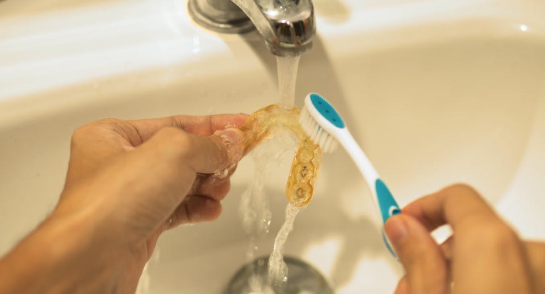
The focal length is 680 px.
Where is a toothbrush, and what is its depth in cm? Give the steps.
Pixel: (339, 133)
Endpoints: (306, 97), (395, 256)
Size in the image = √((395 - 306)² + (256 - 97)²) = 182 px
True size ≈ 11.0 cm
Depth = focal length · true size / size in the image = 680 · 11.0 / 182 = 41.1 cm
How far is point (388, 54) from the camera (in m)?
0.475
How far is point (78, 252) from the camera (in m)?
0.334
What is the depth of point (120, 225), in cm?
35.2
